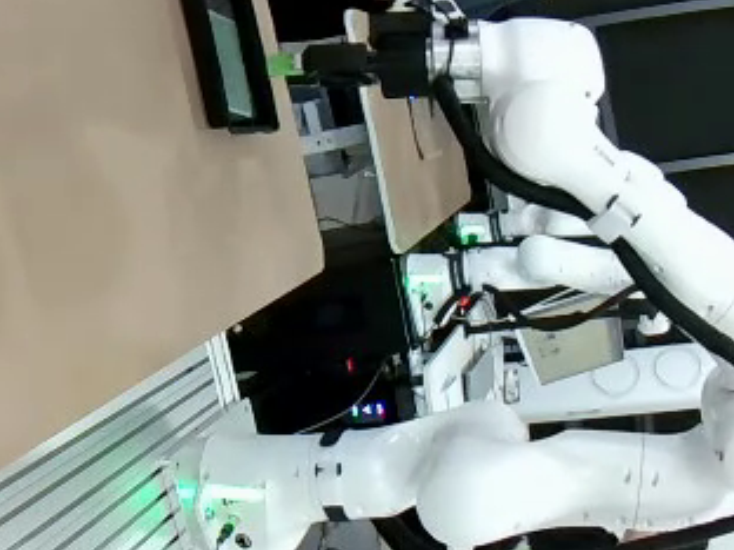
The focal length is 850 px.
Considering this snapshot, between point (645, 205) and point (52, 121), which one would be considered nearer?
point (52, 121)

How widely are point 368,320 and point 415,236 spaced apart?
0.25 m

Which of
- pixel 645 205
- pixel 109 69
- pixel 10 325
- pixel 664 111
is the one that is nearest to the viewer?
pixel 10 325

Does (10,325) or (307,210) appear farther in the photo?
(307,210)

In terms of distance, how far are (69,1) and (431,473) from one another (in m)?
0.61

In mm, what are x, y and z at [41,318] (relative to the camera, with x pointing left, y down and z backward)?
(235, 30, -586)

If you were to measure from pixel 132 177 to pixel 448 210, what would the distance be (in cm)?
193.8

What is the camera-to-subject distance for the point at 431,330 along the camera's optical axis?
216.8 cm

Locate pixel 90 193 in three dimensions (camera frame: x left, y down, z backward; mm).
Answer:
(224, -69, -671)

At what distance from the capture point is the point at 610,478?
876 millimetres

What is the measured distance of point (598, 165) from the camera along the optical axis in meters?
0.78

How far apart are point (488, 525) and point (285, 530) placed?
0.27 meters

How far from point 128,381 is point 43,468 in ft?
0.58

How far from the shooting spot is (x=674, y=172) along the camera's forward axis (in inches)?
179.88

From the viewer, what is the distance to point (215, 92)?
0.89m

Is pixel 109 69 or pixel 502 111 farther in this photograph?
pixel 502 111

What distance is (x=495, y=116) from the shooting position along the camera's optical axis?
81.3 centimetres

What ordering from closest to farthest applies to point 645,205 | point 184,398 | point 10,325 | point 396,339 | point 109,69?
point 10,325 → point 109,69 → point 645,205 → point 184,398 → point 396,339

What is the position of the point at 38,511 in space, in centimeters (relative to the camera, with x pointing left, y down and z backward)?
(31.3, 22.6, -75.5)

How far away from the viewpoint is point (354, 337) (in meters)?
2.20

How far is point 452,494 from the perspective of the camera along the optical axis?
0.90 metres

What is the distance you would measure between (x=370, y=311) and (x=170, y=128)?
136.4 centimetres

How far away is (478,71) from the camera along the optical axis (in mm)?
846
